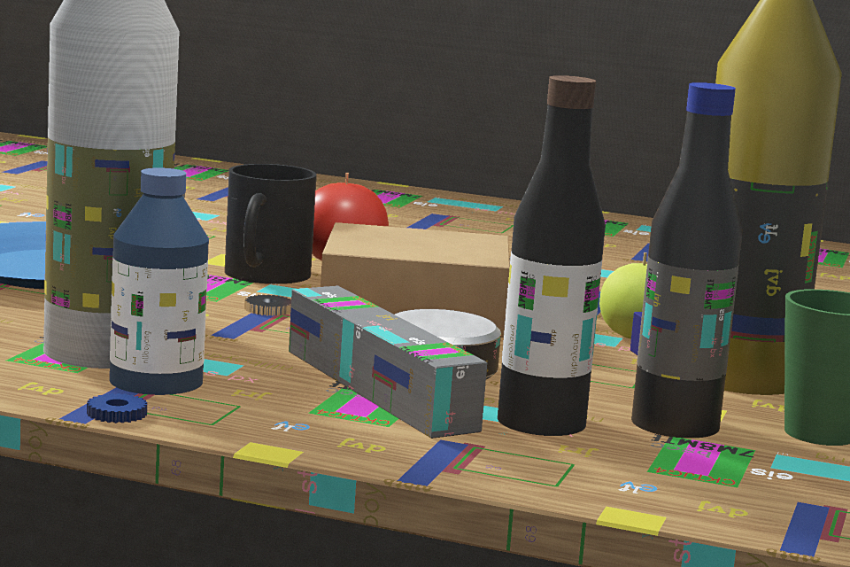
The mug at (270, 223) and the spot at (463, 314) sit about 0.25 meters from each other.
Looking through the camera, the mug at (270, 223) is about 1.50 meters away.
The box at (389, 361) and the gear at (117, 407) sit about 0.18 meters from each other.
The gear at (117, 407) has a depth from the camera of 1.14 meters.
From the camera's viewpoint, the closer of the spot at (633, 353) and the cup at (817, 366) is the cup at (817, 366).
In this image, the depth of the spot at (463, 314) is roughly 1.32 meters.
